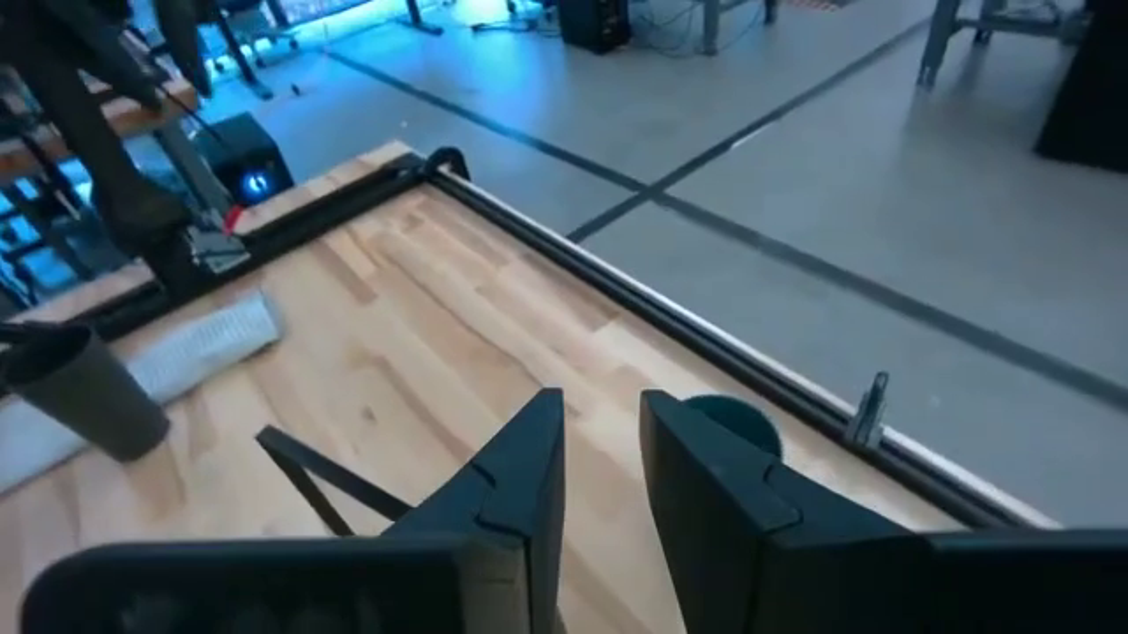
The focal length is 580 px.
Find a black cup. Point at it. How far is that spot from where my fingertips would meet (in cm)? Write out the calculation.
Where the fingertips would meet: pixel (617, 412), depth ≈ 10.9 cm
Black cup: pixel (64, 370), depth ≈ 49.0 cm
Forward = object depth - fingertip depth = 49.0 - 10.9 = 38.1 cm
Right of the fingertips ≈ -43.8 cm
Down from the fingertips ≈ 3.0 cm
Total distance = √(forward² + right² + down²) = √(38.1² + (-43.8)² + 3.0²) = 58.1 cm
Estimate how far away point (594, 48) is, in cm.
363.4
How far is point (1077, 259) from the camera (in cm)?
171.8
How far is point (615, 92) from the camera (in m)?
3.133
